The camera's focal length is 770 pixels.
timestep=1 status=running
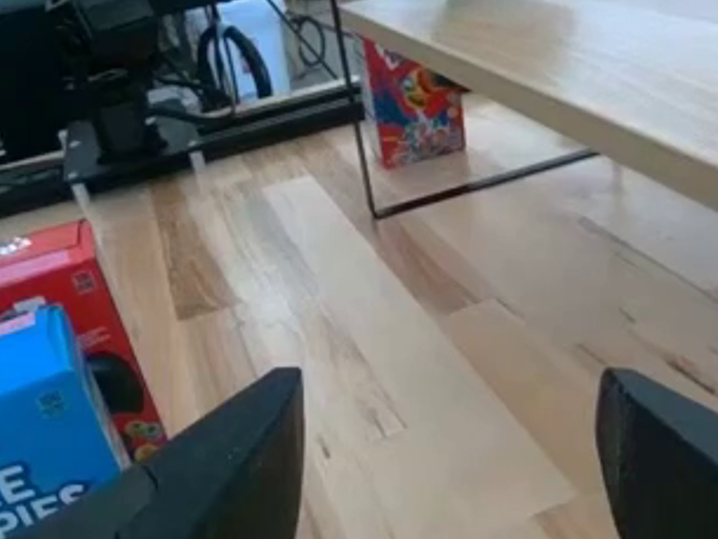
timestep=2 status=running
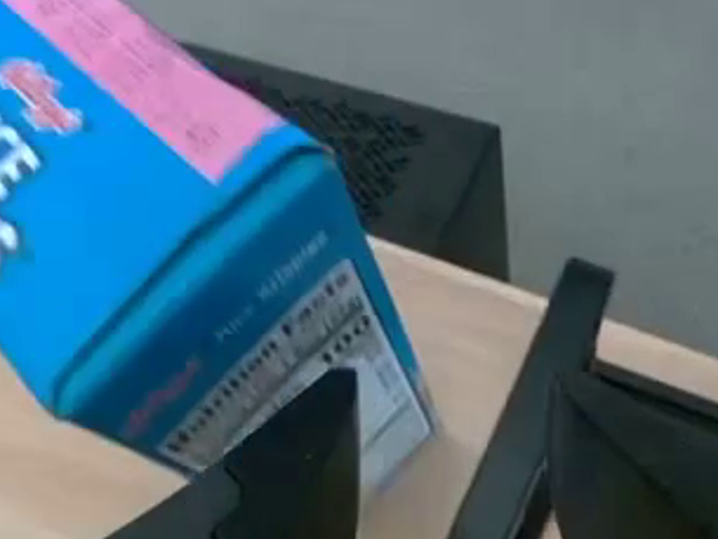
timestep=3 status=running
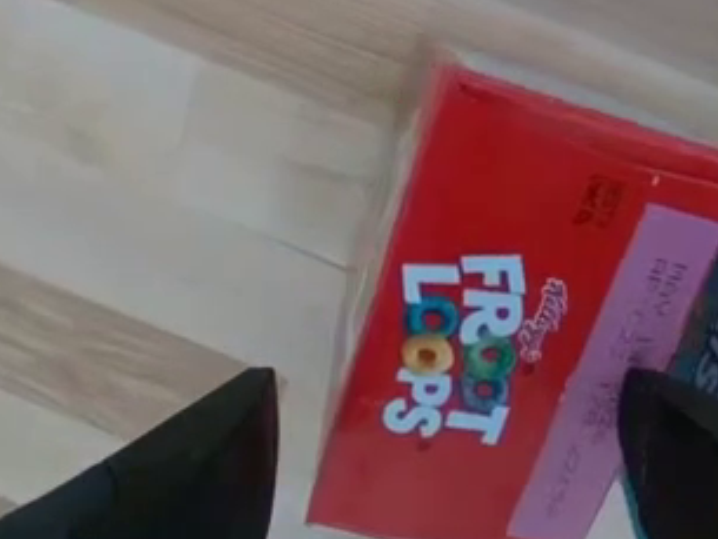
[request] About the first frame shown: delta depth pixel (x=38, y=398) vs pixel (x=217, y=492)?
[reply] 0.144 m more distance.
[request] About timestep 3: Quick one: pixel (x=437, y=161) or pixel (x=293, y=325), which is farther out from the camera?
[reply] Probably pixel (x=293, y=325).
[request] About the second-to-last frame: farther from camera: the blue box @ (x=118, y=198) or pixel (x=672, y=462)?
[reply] It would be the blue box @ (x=118, y=198).
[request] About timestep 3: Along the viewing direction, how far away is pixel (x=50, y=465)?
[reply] That's 0.279 m.
